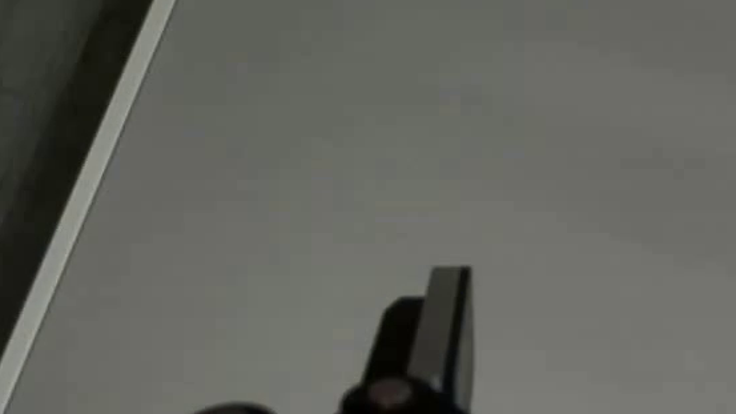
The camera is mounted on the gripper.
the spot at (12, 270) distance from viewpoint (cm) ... 115
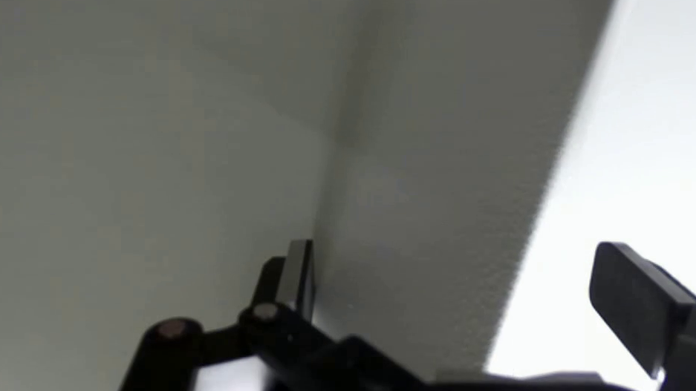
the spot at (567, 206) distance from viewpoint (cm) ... 46
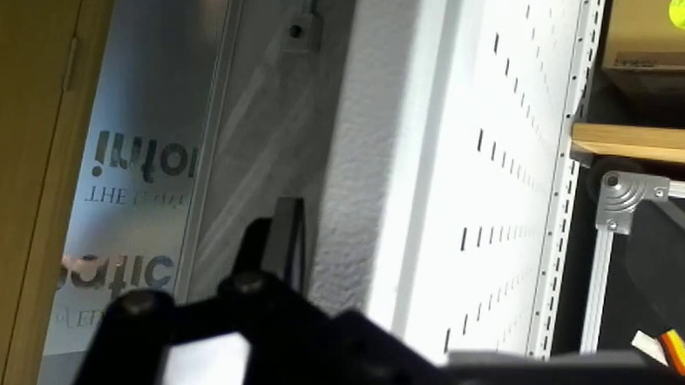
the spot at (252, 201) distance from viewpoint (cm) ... 141
